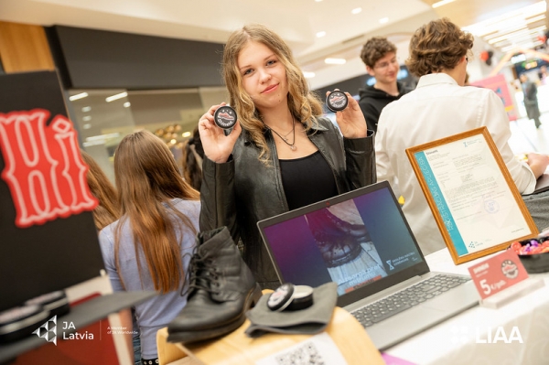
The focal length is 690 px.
The white certificate document has a width of 18 cm.
The distance between the camera and the laptop keyboard comes out to 145 cm.
The estimated length of the white certificate document is 28 cm.
In terms of distance to the camera, between the silver pendant necklace and the black leather ankle boot the larger belongs to the silver pendant necklace.
